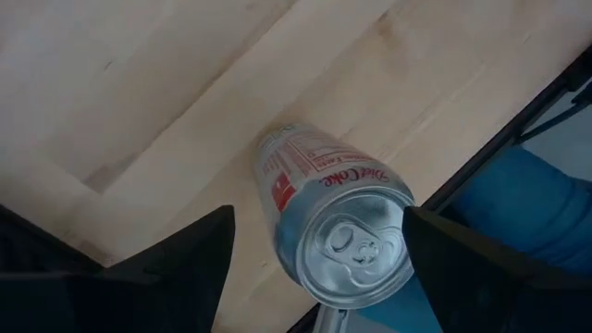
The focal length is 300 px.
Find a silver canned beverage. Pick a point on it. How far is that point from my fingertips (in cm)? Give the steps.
Where the fingertips would meet: at (325, 222), depth ≈ 11.0 cm
Silver canned beverage: at (336, 198), depth ≈ 10.9 cm
Forward = object depth - fingertip depth = 10.9 - 11.0 = -0.1 cm
Right of the fingertips ≈ 0.4 cm
Down from the fingertips ≈ -0.9 cm
Total distance = √(forward² + right² + down²) = √((-0.1)² + 0.4² + (-0.9)²) = 1.0 cm
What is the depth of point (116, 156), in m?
0.203
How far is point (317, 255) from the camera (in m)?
0.114
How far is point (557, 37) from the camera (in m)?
0.257
